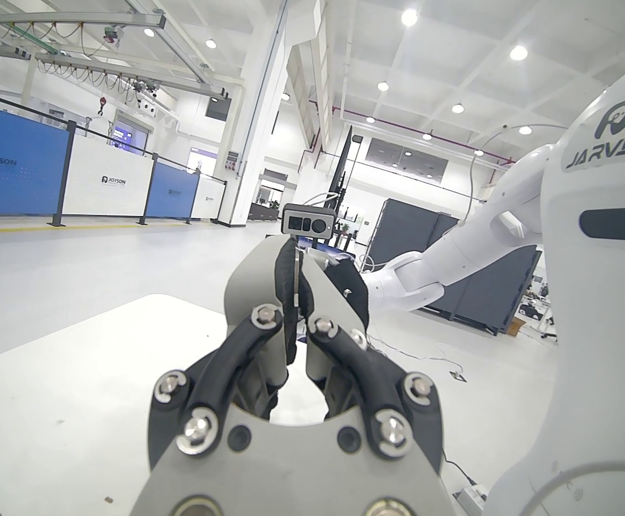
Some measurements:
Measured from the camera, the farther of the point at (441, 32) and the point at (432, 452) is the point at (441, 32).
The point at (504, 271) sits thirteen feet from the camera.
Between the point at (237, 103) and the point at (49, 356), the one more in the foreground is the point at (49, 356).
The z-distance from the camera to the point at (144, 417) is one foot.
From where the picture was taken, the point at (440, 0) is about thirteen feet away.
